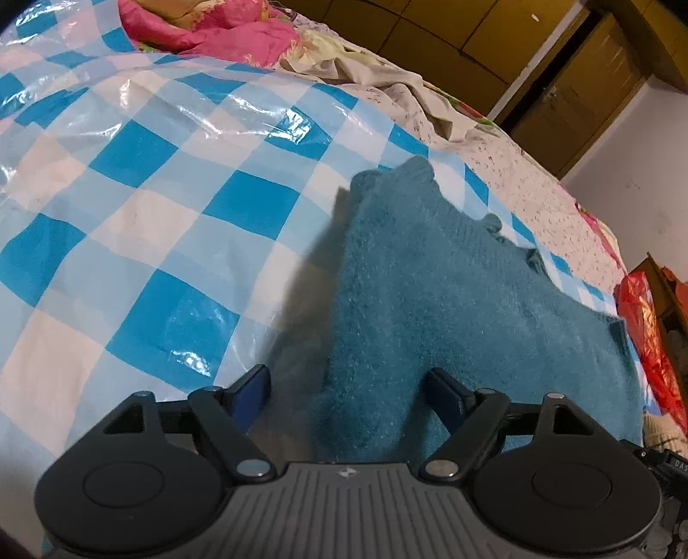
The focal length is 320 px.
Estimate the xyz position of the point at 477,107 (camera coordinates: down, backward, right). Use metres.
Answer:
(-1.248, -1.696, 0.843)

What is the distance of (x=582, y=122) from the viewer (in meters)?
1.816

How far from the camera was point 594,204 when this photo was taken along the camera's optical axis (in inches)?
77.36

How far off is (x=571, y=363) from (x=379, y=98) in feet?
1.258

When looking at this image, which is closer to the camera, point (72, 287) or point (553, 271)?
point (72, 287)

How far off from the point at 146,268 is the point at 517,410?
0.180 metres

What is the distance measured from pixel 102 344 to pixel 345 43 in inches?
38.04

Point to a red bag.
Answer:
[645, 326]

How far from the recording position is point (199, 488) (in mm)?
50

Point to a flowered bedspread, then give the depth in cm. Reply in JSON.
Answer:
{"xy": [537, 184], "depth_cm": 74.6}

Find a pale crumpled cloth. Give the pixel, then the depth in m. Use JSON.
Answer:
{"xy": [387, 81], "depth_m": 0.486}

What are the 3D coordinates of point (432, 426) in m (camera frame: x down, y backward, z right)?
(0.062, -0.144, 0.041)

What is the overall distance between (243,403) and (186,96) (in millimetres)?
253

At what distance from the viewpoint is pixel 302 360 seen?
0.163 m

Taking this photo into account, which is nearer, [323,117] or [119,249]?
[119,249]

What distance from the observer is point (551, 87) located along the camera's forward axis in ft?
5.353

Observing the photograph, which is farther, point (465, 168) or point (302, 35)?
point (302, 35)

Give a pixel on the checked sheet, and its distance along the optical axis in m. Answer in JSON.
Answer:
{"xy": [150, 214], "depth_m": 0.166}

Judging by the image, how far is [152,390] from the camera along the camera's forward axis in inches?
4.62

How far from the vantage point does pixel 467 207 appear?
13.41 inches

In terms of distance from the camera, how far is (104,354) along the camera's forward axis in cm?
11.2

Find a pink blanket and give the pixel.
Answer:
[224,34]
